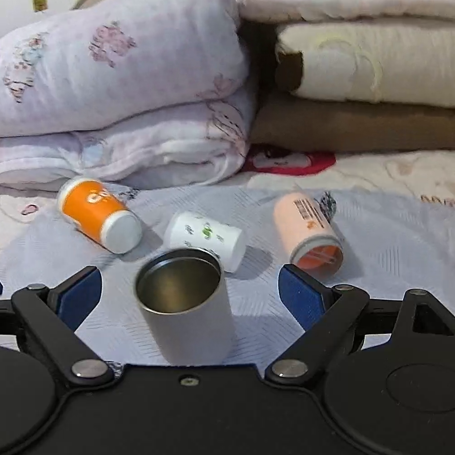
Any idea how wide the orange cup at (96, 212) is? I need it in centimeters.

Best guess: 6.9 cm.

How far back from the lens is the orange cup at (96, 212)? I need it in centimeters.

I'd estimate 44.9 cm.

